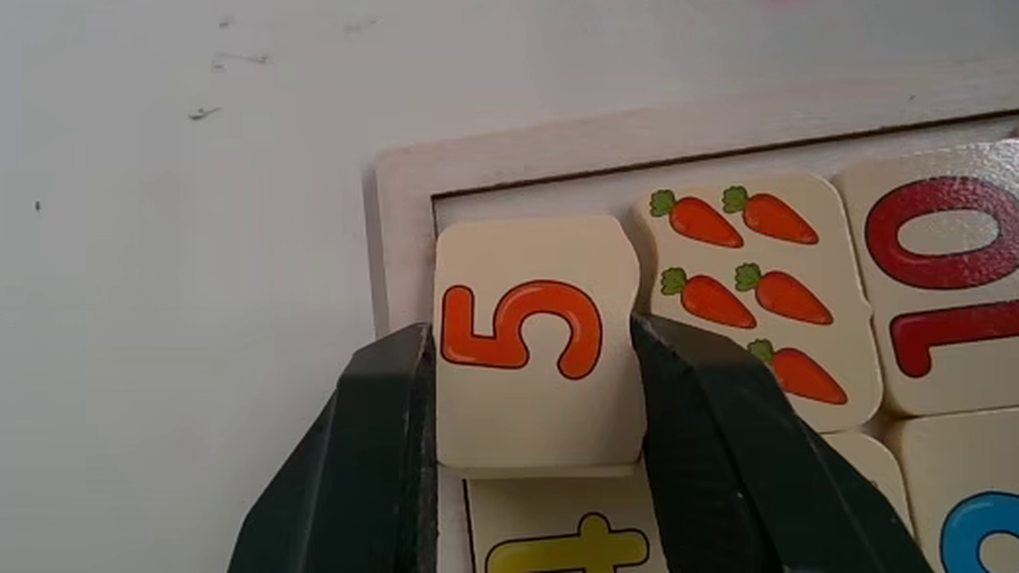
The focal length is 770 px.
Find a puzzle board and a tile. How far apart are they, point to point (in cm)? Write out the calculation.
Puzzle board: at (415, 171), depth ≈ 11.8 cm
Tile: at (536, 370), depth ≈ 9.7 cm
Gap in the image plane ≈ 3.2 cm
Depth gap = 11.8 - 9.7 = 2.1 cm
Total distance = sqrt(gap in the image plane^2 + depth gap^2) = sqrt(3.2^2 + 2.1^2) = 3.8 cm
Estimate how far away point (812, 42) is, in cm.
11.6
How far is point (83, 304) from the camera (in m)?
0.120
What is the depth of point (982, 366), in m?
0.100
